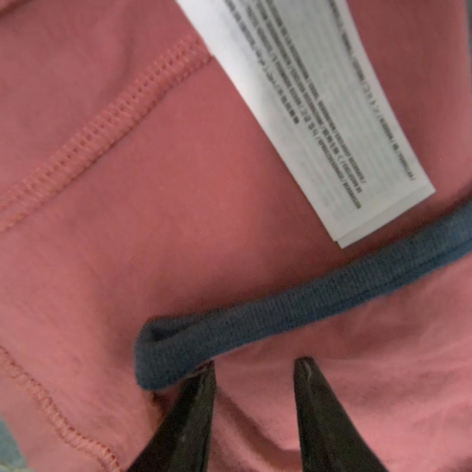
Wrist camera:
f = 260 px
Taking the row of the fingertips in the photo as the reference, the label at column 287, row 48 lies above it.
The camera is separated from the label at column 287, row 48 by 2.8 inches.
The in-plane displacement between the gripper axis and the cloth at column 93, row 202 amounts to 1.8 inches left and 2.4 inches up.
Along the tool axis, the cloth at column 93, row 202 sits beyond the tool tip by 0.3 inches.
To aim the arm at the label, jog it 0.4 inches right and 3.8 inches up.
